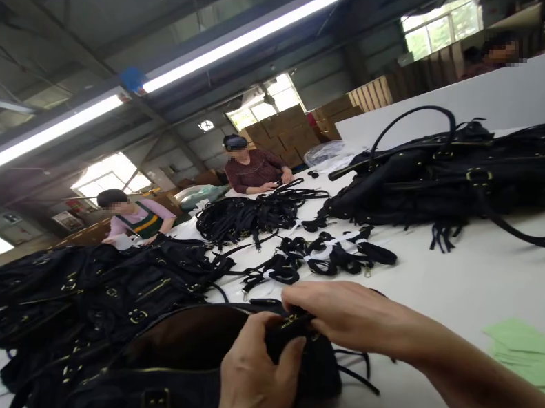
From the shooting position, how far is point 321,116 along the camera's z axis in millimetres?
4962

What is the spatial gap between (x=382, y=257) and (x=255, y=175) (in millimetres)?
1421

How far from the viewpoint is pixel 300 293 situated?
231mm

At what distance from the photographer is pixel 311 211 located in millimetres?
1004

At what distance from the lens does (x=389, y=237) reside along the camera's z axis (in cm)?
61.7

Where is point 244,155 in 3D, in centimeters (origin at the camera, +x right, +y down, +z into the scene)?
(-23.1, -49.0, 170.3)

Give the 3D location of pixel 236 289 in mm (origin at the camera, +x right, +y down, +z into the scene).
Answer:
(-108, 339, 604)

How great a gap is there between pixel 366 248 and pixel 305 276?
0.177 meters

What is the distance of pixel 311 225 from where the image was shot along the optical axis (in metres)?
0.824

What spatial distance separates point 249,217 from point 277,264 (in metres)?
0.443

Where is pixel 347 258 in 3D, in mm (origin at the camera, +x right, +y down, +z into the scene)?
(181, 181, 552)

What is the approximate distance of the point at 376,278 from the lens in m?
0.488

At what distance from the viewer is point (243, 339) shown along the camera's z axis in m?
0.215

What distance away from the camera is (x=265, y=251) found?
792 mm

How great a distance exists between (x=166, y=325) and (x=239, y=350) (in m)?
0.150

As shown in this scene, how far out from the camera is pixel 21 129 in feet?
3.246
